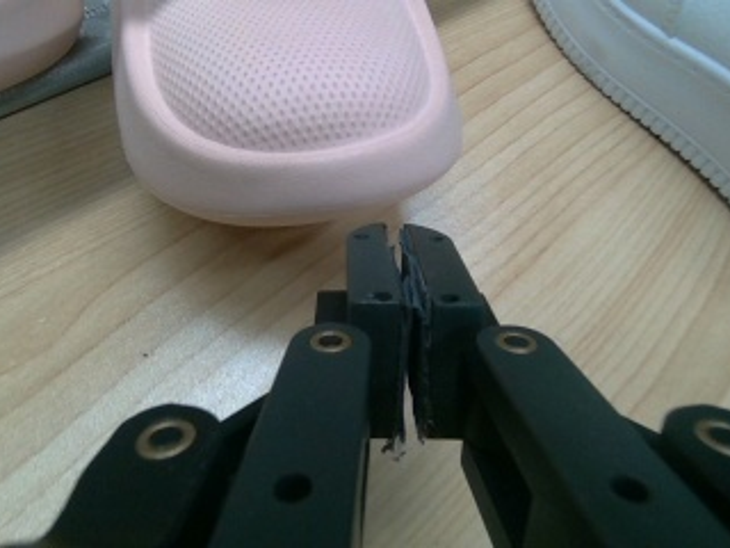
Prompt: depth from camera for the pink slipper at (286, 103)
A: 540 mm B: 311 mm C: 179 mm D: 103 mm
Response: D

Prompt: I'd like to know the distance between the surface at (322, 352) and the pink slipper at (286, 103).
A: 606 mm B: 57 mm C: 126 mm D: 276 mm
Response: B

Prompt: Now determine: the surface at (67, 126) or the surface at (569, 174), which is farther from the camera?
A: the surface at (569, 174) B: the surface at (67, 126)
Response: A

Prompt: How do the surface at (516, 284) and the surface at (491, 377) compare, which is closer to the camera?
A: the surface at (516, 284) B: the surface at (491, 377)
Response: B

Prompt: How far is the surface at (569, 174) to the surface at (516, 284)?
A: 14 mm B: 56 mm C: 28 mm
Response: B

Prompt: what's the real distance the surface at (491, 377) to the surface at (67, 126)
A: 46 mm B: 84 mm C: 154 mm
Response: C

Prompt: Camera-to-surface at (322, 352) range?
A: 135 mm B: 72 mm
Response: B

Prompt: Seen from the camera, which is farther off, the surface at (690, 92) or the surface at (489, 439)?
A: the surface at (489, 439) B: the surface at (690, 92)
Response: B

